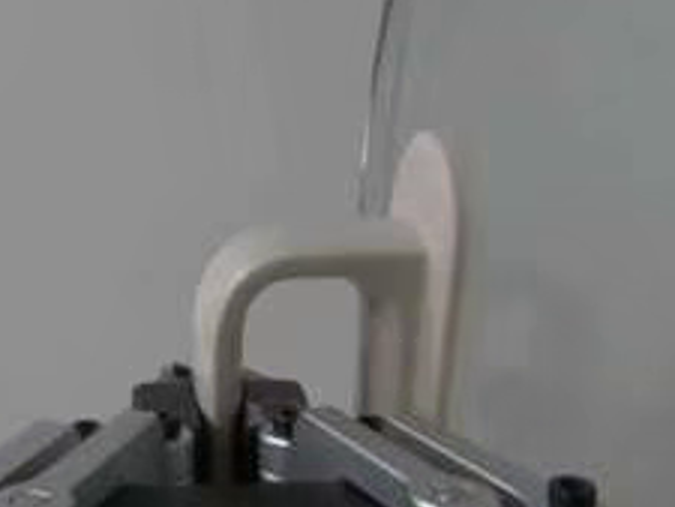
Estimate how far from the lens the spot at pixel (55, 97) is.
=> 566 millimeters
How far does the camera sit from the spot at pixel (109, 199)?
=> 592 millimeters
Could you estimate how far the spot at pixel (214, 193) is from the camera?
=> 592 millimeters
